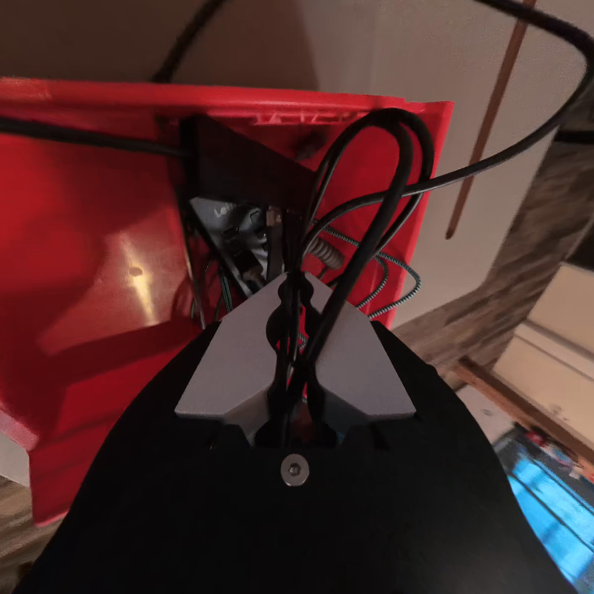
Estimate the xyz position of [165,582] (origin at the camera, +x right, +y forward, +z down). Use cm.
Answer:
(-2.0, 3.8, 4.3)

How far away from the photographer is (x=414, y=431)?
0.060 meters

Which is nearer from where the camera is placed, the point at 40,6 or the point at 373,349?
the point at 373,349

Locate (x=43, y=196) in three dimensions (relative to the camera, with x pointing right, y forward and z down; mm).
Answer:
(-154, 152, -61)

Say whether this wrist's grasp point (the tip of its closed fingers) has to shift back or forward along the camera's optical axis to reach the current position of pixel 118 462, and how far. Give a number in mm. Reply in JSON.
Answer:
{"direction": "back", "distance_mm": 98}

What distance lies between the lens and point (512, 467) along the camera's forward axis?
3773 mm

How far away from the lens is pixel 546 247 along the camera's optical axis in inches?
97.15

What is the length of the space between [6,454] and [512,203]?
71.5 cm

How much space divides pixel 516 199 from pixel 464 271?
0.133 metres

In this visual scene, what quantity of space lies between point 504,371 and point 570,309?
1469 mm

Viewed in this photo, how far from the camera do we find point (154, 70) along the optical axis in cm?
14.7

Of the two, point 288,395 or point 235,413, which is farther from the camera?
point 288,395

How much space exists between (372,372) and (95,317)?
0.745 feet

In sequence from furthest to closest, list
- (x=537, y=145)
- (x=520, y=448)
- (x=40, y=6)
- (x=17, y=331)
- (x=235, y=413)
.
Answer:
(x=520, y=448) → (x=537, y=145) → (x=17, y=331) → (x=40, y=6) → (x=235, y=413)

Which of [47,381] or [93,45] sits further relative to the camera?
[47,381]

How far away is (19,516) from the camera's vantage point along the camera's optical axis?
116.2 cm

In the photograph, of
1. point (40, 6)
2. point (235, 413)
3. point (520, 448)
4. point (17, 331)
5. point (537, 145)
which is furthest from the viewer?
point (520, 448)

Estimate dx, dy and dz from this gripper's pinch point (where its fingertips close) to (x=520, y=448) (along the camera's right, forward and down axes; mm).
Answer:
(3349, 3580, 2278)

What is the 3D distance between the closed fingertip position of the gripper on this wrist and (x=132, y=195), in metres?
0.127

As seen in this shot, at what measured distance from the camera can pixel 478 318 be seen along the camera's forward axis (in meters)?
2.655

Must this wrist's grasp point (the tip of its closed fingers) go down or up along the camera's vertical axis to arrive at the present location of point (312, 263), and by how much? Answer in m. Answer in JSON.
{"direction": "up", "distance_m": 0.022}

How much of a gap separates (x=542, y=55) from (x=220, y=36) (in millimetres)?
355

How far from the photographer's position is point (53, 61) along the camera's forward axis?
129mm

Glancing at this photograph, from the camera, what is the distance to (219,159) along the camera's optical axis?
0.359 feet

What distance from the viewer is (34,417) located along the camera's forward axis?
7.12 inches

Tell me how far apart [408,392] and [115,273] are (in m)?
0.216

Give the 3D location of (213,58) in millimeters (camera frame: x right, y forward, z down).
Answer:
(-52, 156, -149)
